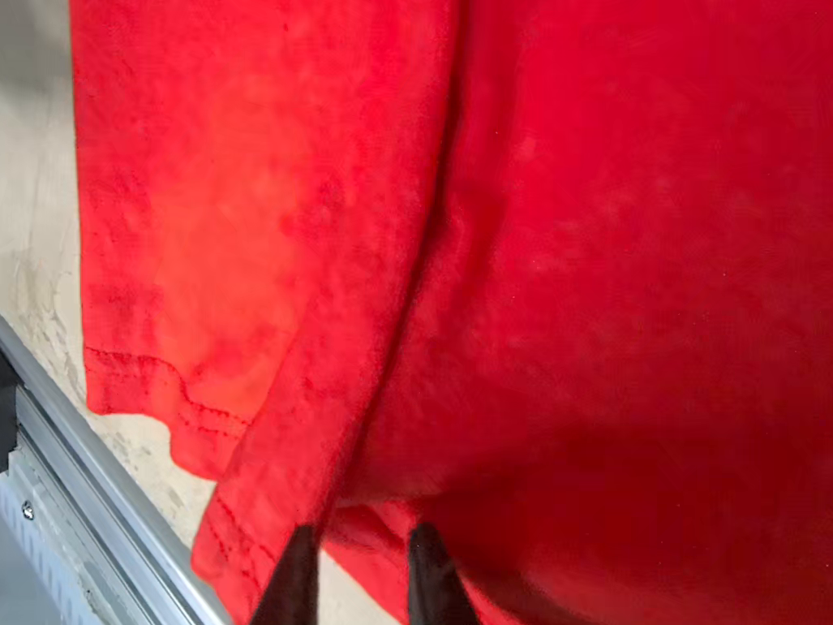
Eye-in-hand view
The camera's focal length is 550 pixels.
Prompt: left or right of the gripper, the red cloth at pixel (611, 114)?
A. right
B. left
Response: A.

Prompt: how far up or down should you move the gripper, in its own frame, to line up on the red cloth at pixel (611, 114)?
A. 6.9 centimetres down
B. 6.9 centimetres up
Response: B.

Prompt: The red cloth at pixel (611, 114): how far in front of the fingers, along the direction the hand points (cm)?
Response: 1.2 centimetres.

